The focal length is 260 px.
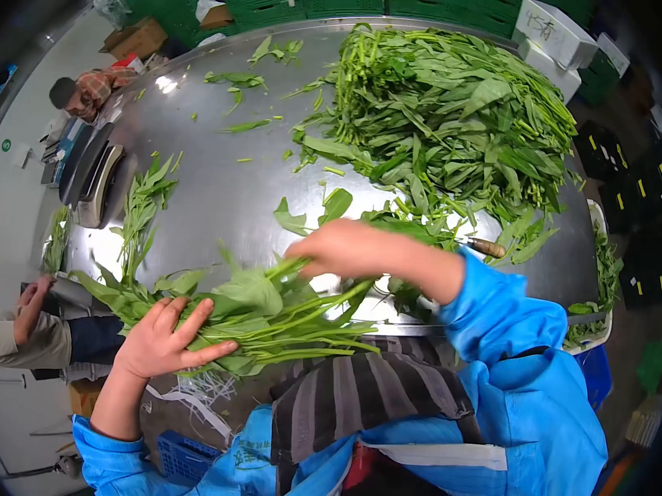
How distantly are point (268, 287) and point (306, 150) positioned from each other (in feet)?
1.337

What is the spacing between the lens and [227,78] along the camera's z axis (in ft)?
2.350

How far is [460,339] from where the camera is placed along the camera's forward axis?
0.274 metres

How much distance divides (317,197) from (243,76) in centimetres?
57.3

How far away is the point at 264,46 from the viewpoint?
2.400 ft

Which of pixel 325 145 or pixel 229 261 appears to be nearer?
pixel 229 261

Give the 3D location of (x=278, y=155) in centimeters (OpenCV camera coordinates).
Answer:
(-12.9, -23.3, 60.0)

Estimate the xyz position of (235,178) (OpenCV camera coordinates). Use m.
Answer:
(-0.246, -0.183, 0.611)

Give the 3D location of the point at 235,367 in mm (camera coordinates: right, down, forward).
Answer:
(-107, 135, 250)

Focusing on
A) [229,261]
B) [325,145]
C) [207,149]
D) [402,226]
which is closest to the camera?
[229,261]

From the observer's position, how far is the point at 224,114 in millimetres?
667

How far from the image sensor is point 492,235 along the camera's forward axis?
485mm

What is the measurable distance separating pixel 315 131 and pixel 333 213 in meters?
0.230

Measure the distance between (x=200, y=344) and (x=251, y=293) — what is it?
3.25 inches

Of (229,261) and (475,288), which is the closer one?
(475,288)

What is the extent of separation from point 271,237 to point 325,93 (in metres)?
0.455

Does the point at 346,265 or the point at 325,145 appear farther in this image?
the point at 325,145

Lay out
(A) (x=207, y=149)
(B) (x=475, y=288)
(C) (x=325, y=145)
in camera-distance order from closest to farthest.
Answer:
(B) (x=475, y=288), (C) (x=325, y=145), (A) (x=207, y=149)

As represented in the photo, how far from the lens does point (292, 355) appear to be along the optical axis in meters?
0.321

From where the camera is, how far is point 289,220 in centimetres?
55.5

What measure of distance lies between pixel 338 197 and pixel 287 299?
0.285 metres

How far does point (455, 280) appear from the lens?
253mm

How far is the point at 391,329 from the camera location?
447 millimetres
